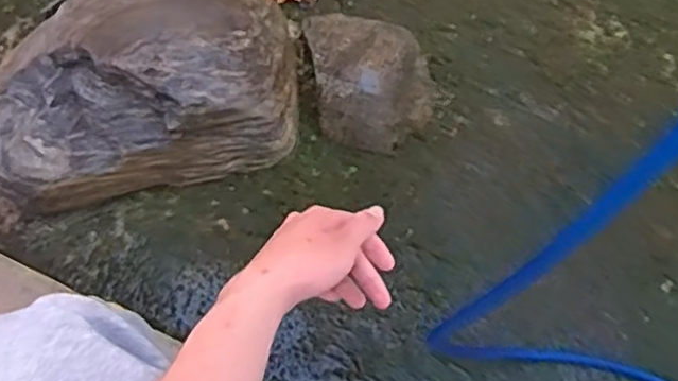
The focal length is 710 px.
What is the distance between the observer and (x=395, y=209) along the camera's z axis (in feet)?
3.962

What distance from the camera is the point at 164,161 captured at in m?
1.107

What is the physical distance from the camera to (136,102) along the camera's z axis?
3.496ft

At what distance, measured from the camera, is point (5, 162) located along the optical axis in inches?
41.22

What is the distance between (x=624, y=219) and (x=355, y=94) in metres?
0.484

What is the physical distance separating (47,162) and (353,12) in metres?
0.625

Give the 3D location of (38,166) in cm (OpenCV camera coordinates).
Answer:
(-47.0, -3.7, 105.6)

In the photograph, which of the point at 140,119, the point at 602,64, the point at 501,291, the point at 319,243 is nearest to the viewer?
the point at 319,243

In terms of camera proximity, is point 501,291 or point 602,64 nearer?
point 501,291

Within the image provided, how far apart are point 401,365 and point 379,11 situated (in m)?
0.644

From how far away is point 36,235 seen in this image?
110.6 cm

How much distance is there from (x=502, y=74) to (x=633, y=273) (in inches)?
16.15

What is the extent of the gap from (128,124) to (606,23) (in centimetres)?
90.1

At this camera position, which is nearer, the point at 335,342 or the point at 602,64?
the point at 335,342

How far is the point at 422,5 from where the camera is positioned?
1356 mm

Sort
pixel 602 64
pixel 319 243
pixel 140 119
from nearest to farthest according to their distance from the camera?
1. pixel 319 243
2. pixel 140 119
3. pixel 602 64

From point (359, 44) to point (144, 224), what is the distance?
1.583ft

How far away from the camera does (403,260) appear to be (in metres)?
1.158

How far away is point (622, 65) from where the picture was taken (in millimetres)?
1348

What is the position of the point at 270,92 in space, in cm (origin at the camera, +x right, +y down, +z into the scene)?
(-11.3, -15.7, 111.9)

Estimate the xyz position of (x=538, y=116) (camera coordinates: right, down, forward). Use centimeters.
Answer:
(35.0, -13.6, 130.8)

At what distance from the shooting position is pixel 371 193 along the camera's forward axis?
1.208 meters
